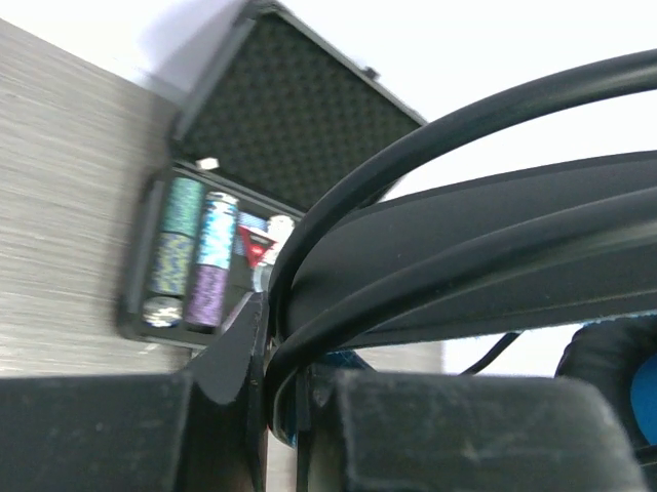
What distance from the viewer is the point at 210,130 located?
532 millimetres

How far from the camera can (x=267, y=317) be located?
0.386 feet

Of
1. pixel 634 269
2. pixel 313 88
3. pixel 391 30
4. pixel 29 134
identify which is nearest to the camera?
pixel 634 269

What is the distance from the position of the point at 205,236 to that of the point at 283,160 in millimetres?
156

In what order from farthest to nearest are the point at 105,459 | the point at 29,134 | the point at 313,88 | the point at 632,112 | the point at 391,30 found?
the point at 632,112 > the point at 313,88 > the point at 391,30 > the point at 29,134 > the point at 105,459

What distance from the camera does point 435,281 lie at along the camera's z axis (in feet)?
0.250

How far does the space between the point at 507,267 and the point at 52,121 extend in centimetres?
54.6

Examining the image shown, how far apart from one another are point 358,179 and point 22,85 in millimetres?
520

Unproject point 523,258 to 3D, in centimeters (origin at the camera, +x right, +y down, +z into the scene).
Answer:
(3.0, 0.2, 7.2)

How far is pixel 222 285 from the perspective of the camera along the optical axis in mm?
529

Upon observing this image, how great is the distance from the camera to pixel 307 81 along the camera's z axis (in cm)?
53.9

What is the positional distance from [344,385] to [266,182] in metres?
0.594

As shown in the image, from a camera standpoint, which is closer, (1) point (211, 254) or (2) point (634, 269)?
(2) point (634, 269)

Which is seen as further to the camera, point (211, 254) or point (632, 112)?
point (632, 112)

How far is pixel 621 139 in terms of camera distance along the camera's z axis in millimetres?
725

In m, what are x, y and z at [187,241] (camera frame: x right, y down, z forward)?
(-0.165, -0.005, 0.505)

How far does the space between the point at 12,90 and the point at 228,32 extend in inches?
9.57

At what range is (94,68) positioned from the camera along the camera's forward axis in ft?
1.703

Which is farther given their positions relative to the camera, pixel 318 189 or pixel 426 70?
pixel 318 189

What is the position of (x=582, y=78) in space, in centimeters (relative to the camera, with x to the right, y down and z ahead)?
(4.4, -2.9, 8.1)

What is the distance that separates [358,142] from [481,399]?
62.0 centimetres

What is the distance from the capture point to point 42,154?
0.462m

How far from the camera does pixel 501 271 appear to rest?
7.4cm
